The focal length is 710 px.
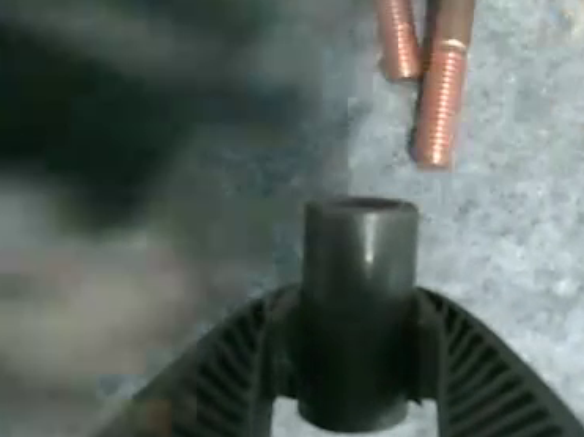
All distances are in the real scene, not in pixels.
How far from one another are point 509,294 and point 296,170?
0.181ft

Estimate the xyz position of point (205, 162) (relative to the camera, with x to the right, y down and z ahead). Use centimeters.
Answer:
(-1.9, -1.2, 15.9)

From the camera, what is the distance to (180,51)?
0.164 m

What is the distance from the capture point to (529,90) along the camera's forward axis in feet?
0.544

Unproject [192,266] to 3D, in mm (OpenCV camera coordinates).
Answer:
(-21, 10, 155)

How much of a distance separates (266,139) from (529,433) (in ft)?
0.303

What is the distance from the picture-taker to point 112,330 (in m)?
0.152

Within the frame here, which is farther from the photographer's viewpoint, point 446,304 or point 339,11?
point 339,11

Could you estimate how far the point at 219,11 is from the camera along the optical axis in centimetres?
16.7

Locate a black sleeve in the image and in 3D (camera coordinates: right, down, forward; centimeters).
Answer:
(358, 268), at (1.0, 0.8, 10.8)

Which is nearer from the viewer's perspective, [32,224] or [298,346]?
[298,346]

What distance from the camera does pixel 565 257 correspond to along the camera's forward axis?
0.157 metres

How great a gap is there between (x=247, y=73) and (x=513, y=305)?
3.15 inches

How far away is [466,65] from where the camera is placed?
0.166 metres

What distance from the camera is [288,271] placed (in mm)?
155

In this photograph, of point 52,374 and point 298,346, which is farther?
point 52,374

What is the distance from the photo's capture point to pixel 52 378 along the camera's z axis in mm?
150

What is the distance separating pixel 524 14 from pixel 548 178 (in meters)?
0.043
